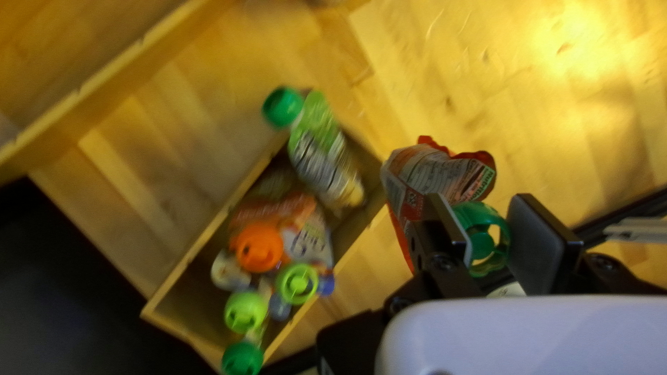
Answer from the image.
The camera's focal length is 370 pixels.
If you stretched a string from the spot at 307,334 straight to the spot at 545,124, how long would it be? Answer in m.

approximately 0.388 m

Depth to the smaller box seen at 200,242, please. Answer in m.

approximately 0.335 m

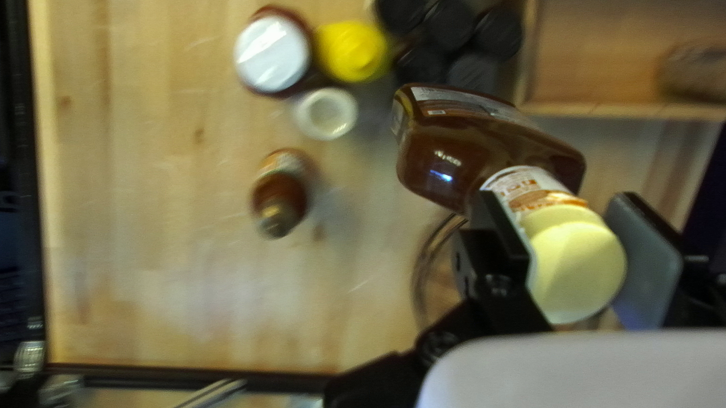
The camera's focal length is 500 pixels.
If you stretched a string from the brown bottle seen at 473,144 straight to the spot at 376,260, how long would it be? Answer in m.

approximately 0.408 m

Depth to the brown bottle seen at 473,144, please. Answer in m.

approximately 0.214 m

